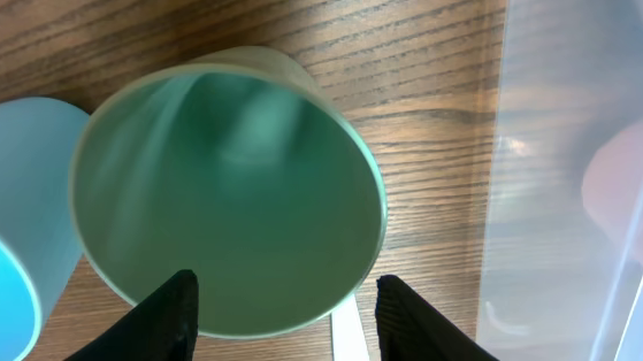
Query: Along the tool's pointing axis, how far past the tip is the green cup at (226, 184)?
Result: 6.2 cm from the fingertips.
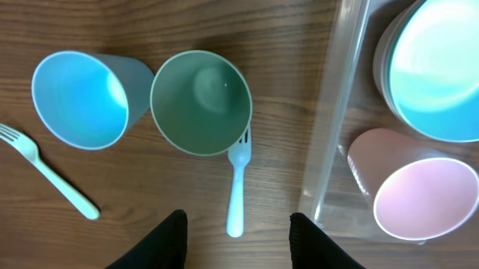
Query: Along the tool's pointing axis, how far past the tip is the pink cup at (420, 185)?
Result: 10.1 cm from the fingertips.
